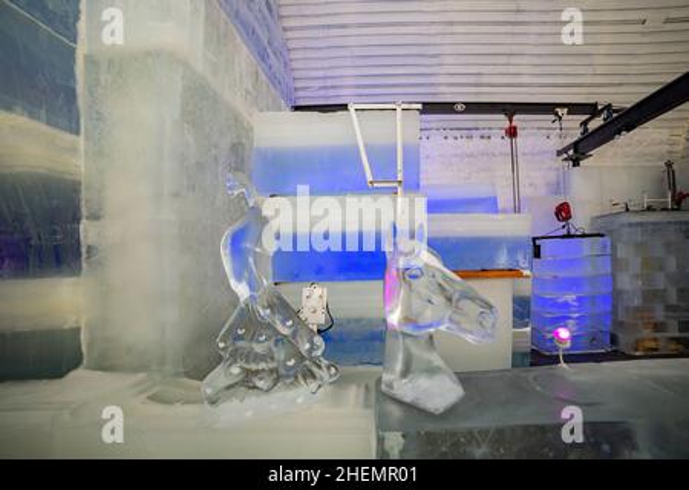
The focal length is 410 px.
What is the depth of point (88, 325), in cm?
157.9
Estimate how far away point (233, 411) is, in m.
1.263
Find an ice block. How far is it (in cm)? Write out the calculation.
Location: (331, 152)
Endpoints: (253, 155), (417, 147)
Size in the image = √((417 − 253)² + (155 − 147)²) = 164 px
Actual size ≈ 80.0 cm
Depth = focal length × actual size / size in the image = 410 × 80.0 / 164 = 200.0 cm
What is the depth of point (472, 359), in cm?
220.8
